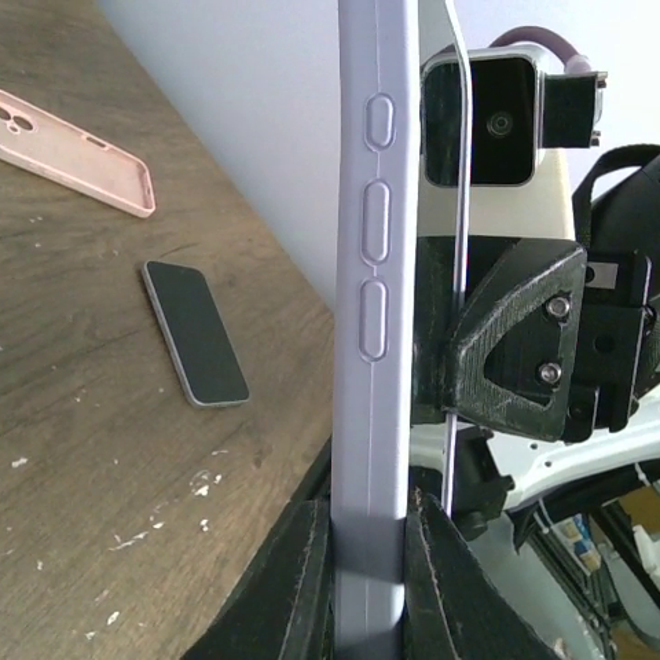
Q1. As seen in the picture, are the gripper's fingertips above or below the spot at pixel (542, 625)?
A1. above

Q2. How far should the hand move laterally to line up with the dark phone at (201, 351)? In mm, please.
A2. 144 millimetres to the left

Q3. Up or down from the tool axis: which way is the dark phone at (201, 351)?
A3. down

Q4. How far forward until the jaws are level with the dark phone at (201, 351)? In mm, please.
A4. 357 millimetres

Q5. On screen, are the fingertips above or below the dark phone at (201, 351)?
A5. below

